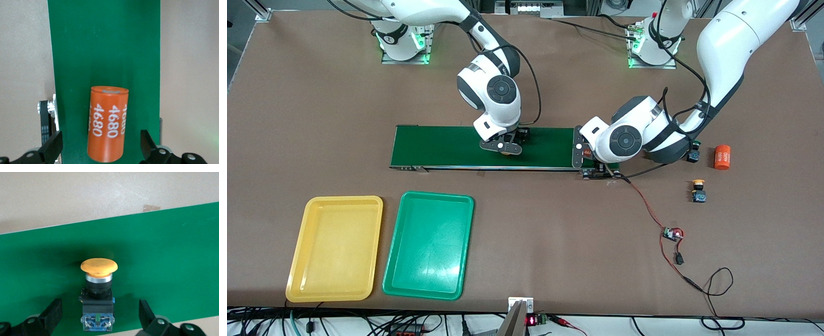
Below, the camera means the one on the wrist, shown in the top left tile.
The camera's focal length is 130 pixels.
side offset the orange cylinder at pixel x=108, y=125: right: 8 millimetres
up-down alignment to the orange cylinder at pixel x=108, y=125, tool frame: up: 19 millimetres
